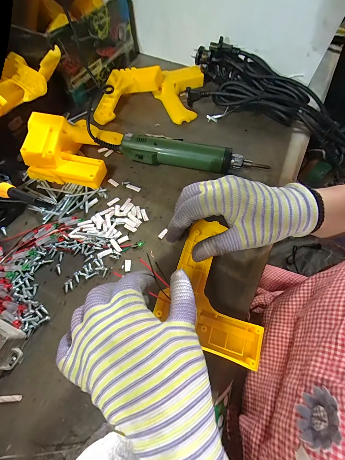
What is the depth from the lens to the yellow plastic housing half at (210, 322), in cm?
25.2
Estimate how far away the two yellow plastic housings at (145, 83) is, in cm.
44.6
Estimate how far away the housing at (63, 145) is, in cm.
35.1
